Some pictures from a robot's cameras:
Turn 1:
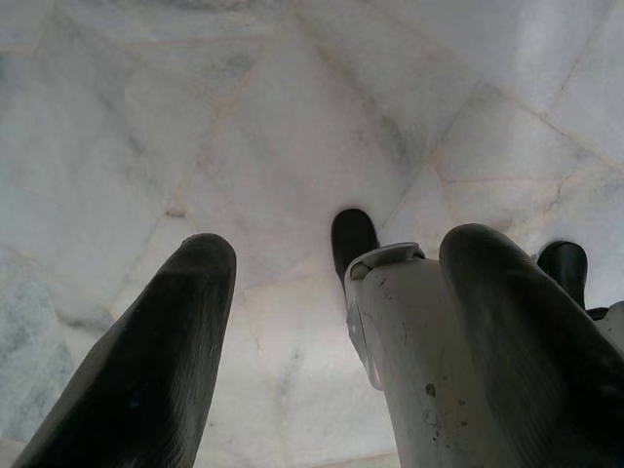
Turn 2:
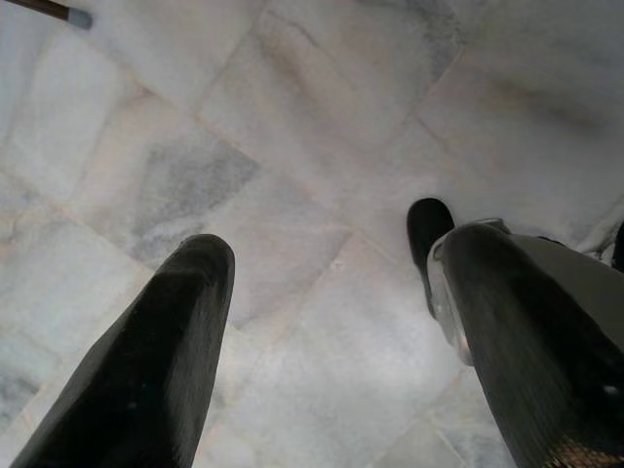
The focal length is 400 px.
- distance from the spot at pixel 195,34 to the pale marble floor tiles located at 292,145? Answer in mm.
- 235 millimeters.
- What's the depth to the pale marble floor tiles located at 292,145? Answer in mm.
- 620 millimeters.
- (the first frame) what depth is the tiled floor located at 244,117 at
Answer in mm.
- 619 millimeters.
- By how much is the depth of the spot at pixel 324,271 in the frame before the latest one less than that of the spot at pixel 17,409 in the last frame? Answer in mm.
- 95 millimeters.
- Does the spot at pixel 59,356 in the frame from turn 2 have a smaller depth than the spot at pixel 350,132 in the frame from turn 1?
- Nope.
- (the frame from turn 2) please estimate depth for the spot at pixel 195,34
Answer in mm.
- 624 millimeters.
